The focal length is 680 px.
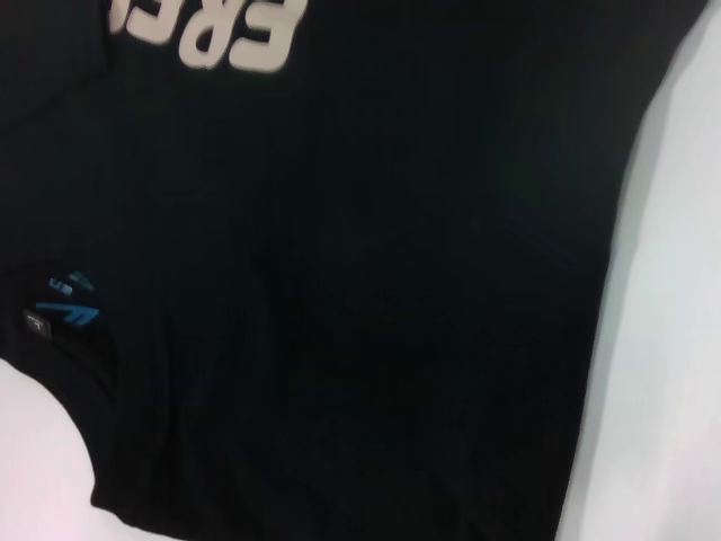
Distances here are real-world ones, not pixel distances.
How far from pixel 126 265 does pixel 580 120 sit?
22.2 cm

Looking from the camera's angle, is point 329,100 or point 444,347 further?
point 329,100

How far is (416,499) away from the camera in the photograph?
0.837ft

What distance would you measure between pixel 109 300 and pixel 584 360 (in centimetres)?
22.8

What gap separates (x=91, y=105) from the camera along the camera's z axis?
1.229ft

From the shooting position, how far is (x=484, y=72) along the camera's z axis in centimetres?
26.9

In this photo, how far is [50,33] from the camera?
1.322 feet

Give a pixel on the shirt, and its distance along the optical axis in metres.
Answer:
[372, 283], 0.275 metres

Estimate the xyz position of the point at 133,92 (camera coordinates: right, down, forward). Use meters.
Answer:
(-0.123, -0.094, 0.361)

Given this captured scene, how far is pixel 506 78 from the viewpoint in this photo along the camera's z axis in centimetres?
26.4

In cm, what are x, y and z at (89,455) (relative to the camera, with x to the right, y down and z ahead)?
(-13.2, 8.8, 32.7)

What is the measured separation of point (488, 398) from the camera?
0.247 m

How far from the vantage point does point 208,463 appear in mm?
296

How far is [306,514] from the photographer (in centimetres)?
27.3

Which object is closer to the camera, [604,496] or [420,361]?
[604,496]

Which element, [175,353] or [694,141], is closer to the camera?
[694,141]

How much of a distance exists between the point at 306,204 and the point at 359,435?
10.0 centimetres

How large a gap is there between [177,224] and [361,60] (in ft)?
0.382
